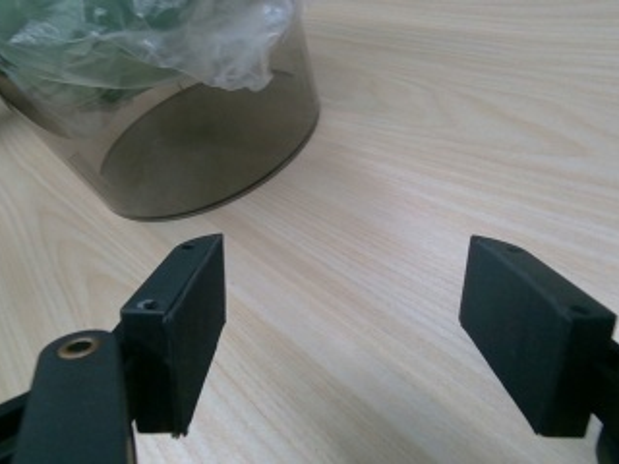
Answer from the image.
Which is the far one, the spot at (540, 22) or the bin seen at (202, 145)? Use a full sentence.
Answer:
Looking at the spot at (540, 22) and the bin seen at (202, 145), the one further back is the spot at (540, 22).
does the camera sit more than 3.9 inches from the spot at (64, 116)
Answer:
yep
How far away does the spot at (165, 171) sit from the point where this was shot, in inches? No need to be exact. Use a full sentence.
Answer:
The spot at (165, 171) lies at roughly 7 inches from the camera.
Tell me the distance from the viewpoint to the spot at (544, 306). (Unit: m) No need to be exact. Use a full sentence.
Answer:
The z-distance from the camera to the spot at (544, 306) is 0.07 metres.
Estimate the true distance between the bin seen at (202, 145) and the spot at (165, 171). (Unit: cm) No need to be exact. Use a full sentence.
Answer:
The vector from the bin seen at (202, 145) to the spot at (165, 171) has a length of 2 centimetres.
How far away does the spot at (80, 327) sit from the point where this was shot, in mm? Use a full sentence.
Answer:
The camera sees the spot at (80, 327) at a depth of 179 millimetres.
